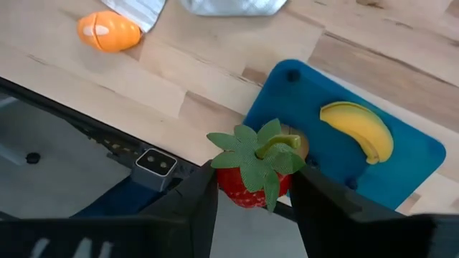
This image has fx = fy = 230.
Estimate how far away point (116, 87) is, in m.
0.31
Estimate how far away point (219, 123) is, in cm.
30.7
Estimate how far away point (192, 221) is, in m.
0.06
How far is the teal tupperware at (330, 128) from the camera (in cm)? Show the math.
Physical size ≈ 23.8 cm
Edge pixels: (262, 89), (423, 182)
Size in the image = sqrt((423 - 262)^2 + (182 - 89)^2) = 186 px
Depth = focal length * physical size / size in the image = 230 * 23.8 / 186 = 29.4 cm
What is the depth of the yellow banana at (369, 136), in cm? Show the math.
Physical size ≈ 8.9 cm
Edge pixels: (332, 102), (390, 155)
Size in the image = sqrt((390 - 332)^2 + (155 - 102)^2) = 79 px
Depth = focal length * physical size / size in the image = 230 * 8.9 / 79 = 25.9 cm
